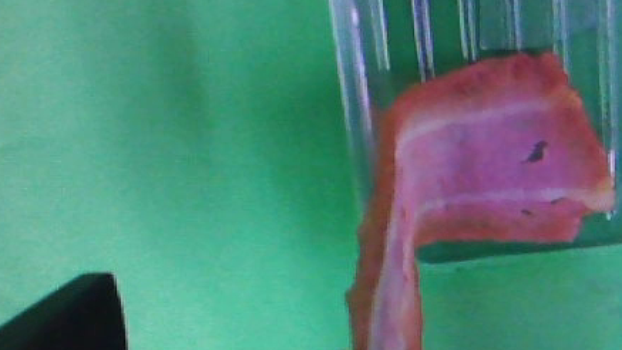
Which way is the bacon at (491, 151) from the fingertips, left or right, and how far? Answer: 26 mm right
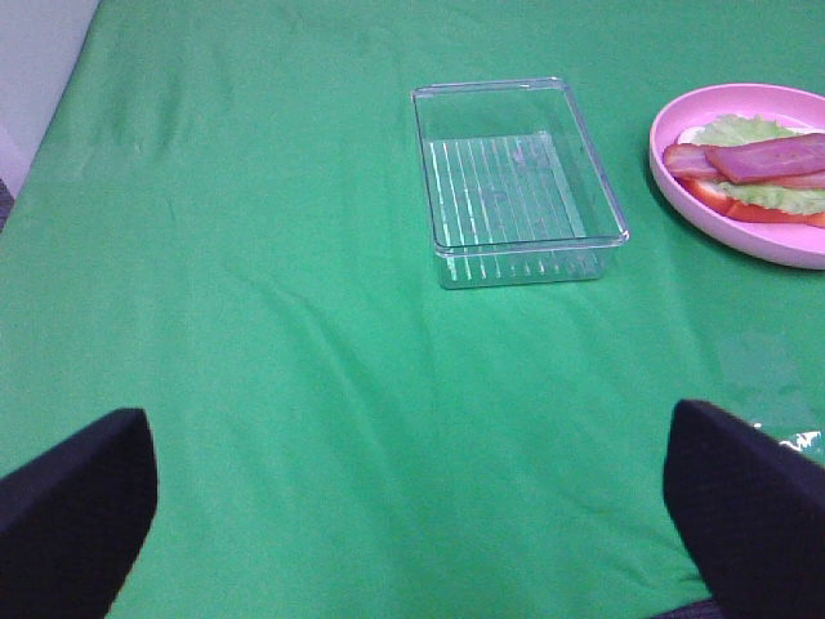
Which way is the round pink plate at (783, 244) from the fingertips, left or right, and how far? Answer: 265 mm right
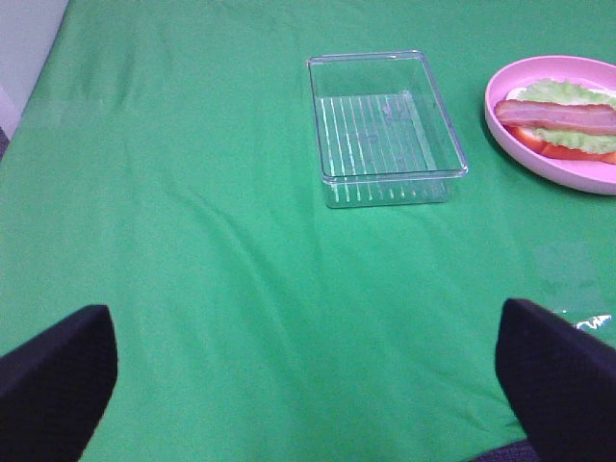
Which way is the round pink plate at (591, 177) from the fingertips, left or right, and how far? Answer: 269 mm right
